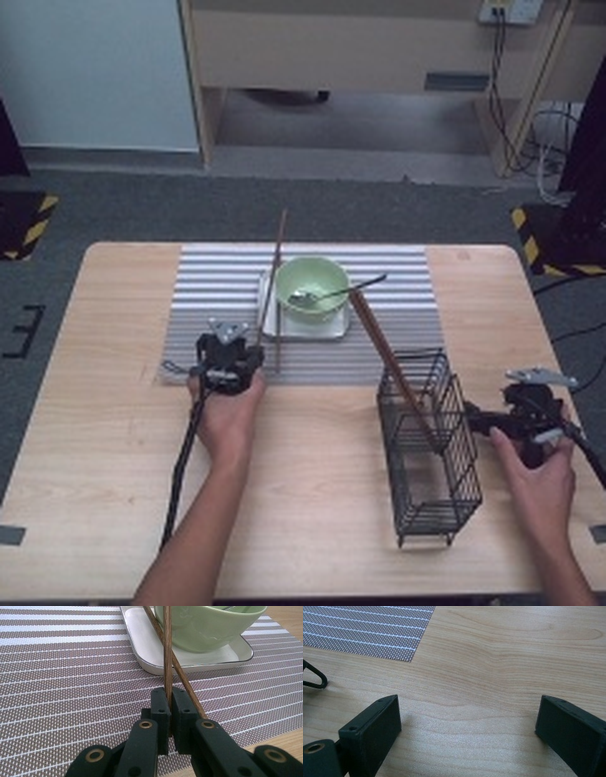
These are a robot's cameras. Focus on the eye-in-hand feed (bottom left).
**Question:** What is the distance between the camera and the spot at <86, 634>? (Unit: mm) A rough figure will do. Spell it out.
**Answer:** One hundred eighty-five millimetres.

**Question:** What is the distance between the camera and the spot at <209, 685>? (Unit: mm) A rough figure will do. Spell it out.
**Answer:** One hundred seventy-two millimetres.

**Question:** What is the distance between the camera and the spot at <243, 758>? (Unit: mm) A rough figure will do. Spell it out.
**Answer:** Fifty-two millimetres.

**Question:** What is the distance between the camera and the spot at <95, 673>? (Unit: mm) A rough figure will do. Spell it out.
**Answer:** One hundred fifty-four millimetres.

